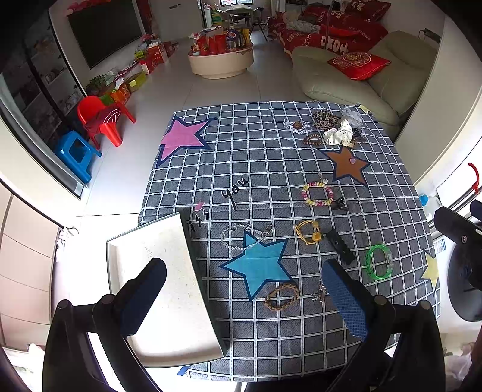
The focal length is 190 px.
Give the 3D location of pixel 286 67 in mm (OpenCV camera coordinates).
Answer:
(542, -1745, 1825)

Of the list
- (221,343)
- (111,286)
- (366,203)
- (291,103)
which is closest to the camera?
(221,343)

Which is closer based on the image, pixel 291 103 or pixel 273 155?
pixel 273 155

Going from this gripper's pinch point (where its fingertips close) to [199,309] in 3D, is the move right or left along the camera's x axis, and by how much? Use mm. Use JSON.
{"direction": "left", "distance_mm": 80}

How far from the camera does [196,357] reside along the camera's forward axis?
24.0cm

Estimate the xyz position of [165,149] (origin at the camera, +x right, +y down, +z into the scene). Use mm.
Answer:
(-230, -168, 497)

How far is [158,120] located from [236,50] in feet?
3.61

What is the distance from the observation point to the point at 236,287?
1.038 feet

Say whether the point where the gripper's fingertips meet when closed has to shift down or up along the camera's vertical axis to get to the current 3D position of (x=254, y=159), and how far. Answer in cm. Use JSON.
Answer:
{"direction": "up", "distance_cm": 15.0}

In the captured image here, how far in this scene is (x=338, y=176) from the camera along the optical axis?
1.329 ft

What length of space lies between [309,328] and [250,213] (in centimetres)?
25.7

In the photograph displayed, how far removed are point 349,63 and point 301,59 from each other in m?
0.36

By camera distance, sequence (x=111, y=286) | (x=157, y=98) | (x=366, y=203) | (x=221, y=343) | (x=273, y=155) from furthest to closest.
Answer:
(x=157, y=98) → (x=273, y=155) → (x=366, y=203) → (x=111, y=286) → (x=221, y=343)

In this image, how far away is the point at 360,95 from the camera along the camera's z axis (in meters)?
0.72

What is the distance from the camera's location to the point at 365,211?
358mm

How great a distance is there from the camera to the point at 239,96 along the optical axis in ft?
5.02

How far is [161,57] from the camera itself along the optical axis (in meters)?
2.41

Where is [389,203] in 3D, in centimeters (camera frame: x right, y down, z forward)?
(36.9, -0.8, 36.1)

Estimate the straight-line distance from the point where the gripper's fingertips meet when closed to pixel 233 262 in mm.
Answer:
220

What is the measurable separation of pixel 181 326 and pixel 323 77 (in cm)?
120.2

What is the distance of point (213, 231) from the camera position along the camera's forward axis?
0.37 m

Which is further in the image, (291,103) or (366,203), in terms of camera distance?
(291,103)

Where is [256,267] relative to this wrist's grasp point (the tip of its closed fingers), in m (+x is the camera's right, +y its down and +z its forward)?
(0.026, 0.079, 0.200)

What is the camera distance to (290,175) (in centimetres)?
41.6

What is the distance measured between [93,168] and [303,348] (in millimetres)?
1948

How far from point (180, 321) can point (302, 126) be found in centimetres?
56.2

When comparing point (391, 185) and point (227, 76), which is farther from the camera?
point (227, 76)
